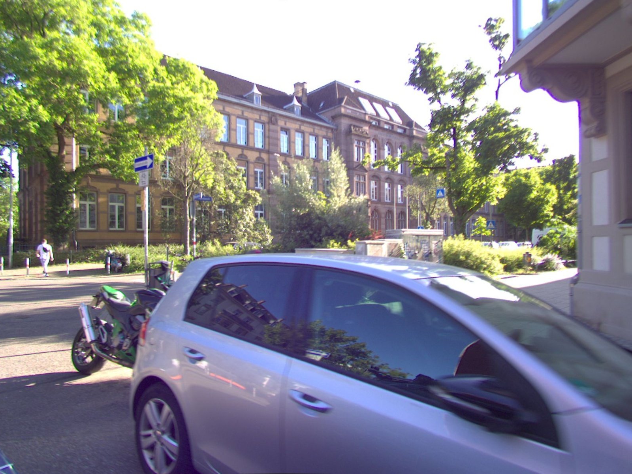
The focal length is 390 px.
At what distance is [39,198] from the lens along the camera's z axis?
1161 inches

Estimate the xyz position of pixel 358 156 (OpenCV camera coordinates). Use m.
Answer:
(5.29, -9.87, 50.14)

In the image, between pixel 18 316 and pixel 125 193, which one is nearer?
pixel 18 316

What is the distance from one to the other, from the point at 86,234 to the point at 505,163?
1137 inches

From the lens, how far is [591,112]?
6097 millimetres

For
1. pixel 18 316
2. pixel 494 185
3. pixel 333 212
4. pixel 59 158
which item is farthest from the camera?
pixel 59 158

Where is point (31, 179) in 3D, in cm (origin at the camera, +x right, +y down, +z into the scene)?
(-2379, -468, 3121)

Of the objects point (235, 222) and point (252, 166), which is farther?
point (252, 166)

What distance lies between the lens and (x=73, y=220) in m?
25.3

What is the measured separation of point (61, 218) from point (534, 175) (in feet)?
109

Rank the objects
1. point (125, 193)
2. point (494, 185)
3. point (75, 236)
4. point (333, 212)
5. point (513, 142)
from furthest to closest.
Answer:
point (125, 193)
point (75, 236)
point (494, 185)
point (513, 142)
point (333, 212)

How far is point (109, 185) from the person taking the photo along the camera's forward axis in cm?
3084

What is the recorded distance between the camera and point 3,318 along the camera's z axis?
7.37m

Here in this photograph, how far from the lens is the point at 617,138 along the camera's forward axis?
589 cm

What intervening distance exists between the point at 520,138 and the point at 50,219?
26864mm

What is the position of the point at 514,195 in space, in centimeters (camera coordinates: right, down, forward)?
(1461, -301, 3038)

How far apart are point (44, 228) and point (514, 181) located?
36.9 m

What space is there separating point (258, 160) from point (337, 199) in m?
32.1

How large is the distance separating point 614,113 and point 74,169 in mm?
32633

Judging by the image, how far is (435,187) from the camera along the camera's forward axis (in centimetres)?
4103

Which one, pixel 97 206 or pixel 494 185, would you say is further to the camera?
pixel 97 206

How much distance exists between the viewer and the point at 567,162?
123ft

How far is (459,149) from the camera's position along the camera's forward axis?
2424cm
